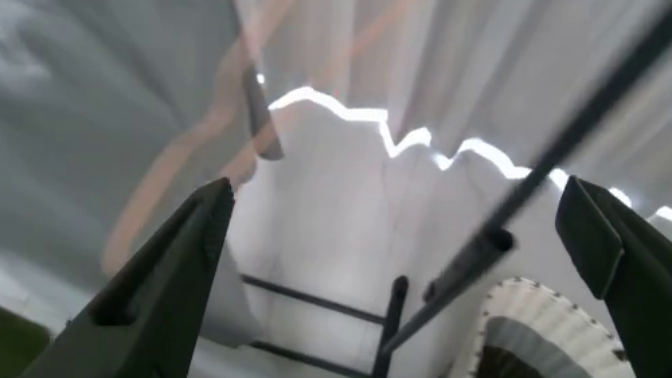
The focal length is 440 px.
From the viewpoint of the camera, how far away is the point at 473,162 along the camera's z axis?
4.410 feet

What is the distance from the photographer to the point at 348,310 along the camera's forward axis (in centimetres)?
111.5

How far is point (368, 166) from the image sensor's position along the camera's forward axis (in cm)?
132.2

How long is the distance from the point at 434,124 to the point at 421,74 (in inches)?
7.62

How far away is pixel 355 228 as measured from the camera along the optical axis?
48.31 inches

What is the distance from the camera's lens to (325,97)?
55.20 inches

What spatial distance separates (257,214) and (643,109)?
40.94 inches

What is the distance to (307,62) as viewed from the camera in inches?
51.58

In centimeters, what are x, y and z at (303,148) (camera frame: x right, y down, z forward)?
(-9.5, -12.3, 133.6)

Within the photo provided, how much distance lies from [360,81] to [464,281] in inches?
34.81

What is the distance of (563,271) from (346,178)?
69.6 cm

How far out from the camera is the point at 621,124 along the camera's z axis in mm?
1073

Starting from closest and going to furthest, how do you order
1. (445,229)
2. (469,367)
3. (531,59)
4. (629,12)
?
(469,367) < (629,12) < (531,59) < (445,229)

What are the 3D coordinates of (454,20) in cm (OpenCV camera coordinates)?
(28.3, -39.6, 100.6)

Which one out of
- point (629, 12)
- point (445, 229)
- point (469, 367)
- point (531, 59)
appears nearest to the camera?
point (469, 367)

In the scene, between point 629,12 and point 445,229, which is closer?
point 629,12

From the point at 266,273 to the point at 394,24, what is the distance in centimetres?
71.8

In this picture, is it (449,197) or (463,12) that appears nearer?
(463,12)

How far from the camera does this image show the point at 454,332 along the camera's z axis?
1.096m

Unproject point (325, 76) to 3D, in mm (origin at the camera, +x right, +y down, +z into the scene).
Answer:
(-25, -344, 1331)

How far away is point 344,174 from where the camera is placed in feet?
4.282

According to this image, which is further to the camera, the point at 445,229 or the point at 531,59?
the point at 445,229

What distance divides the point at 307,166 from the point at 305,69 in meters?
0.297
